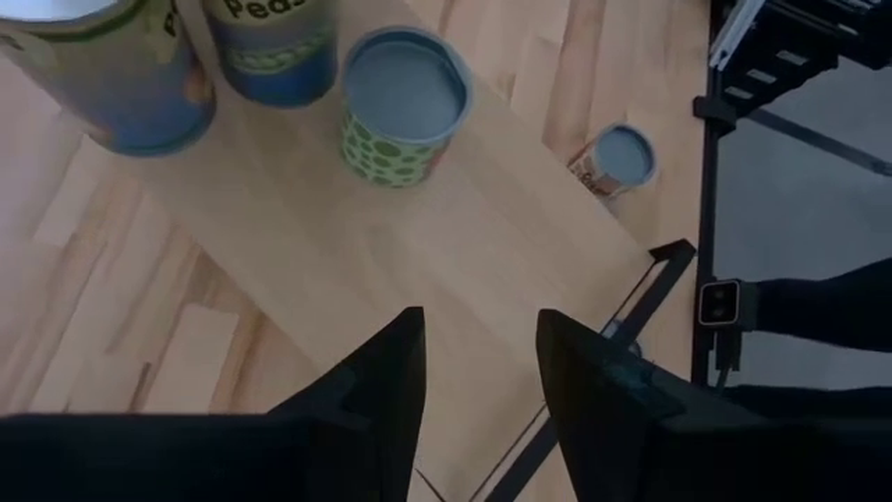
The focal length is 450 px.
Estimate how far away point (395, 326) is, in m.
0.09
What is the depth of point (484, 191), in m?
0.28
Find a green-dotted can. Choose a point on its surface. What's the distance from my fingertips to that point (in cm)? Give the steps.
Where the fingertips would meet: at (490, 334), depth ~ 11.0 cm
Green-dotted can: at (407, 77), depth ~ 22.4 cm
Forward = object depth - fingertip depth = 22.4 - 11.0 = 11.4 cm
Right of the fingertips ~ -3.1 cm
Down from the fingertips ~ -10.8 cm
Straight-line distance = sqrt(forward**2 + right**2 + down**2) = sqrt(11.4**2 + (-3.1)**2 + (-10.8)**2) = 16.0 cm
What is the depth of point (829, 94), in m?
1.95
